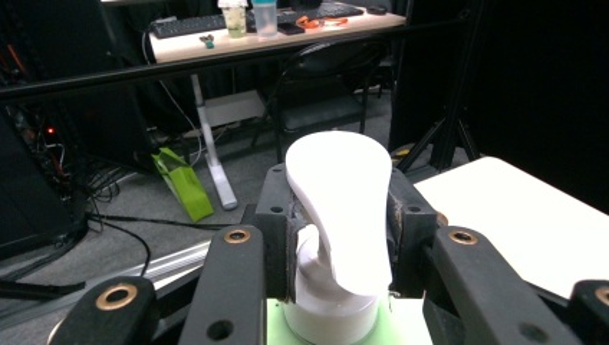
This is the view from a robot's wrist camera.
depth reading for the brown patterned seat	No brown patterned seat visible.
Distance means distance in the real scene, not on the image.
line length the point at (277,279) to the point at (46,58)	1.77 m.
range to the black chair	1.41 m.
